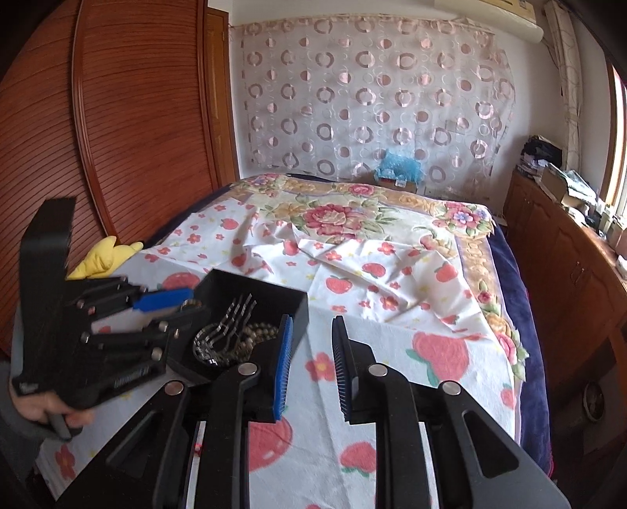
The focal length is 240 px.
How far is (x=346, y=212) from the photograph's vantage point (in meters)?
1.105

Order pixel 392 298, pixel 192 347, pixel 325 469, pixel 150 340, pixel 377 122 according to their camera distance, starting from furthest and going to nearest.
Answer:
pixel 377 122 > pixel 392 298 > pixel 192 347 > pixel 325 469 > pixel 150 340

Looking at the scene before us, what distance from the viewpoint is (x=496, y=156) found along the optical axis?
4.396ft

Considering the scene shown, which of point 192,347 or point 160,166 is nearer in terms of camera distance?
point 192,347

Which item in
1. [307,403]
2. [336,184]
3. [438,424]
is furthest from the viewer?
[336,184]

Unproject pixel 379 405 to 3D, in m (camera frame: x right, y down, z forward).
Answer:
(0.021, 0.044, 0.064)

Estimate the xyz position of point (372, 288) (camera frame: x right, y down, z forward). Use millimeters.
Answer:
(178, 74, 700)

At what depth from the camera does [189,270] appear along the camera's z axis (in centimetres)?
37.0

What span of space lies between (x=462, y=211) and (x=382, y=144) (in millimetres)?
982

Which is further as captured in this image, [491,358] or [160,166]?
[160,166]

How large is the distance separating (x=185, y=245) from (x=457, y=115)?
75.92 inches

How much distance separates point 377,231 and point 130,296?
3.013ft

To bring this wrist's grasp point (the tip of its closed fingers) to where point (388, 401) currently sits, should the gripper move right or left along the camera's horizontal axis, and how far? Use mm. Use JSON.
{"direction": "right", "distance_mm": 21}

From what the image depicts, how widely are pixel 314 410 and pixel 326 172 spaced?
203.7 cm

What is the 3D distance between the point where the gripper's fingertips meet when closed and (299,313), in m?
0.104

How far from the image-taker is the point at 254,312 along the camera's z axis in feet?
0.916

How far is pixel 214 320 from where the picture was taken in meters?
0.276

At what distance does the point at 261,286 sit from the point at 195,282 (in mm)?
151

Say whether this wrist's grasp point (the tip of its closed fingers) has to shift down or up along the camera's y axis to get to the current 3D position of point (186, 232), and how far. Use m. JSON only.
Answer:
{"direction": "up", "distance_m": 0.157}

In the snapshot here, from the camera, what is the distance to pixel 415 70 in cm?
122.5

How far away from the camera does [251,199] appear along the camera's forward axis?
1.150 m

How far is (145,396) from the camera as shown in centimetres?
19.7

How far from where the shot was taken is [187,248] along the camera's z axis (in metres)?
0.778

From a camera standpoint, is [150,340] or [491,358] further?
[491,358]

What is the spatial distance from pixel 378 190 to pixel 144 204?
1170 mm

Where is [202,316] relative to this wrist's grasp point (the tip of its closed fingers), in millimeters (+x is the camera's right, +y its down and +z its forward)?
(-93, 8, 54)

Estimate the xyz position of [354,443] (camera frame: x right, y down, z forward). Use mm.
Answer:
(38, 164, 173)
